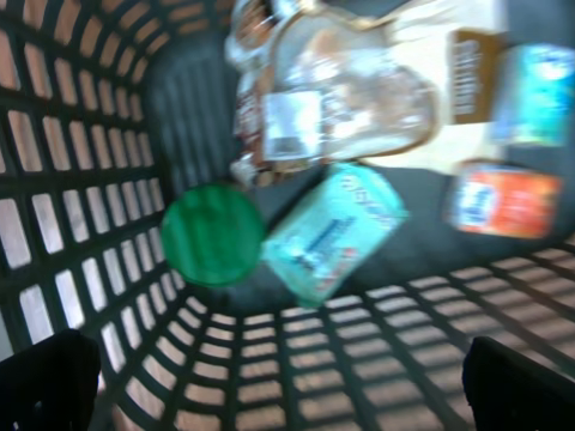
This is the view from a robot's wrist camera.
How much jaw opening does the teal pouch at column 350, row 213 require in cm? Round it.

7cm, roughly.

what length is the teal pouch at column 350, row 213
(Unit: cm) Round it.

I'd guess 12cm.

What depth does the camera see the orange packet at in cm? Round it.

Depth: 31cm.

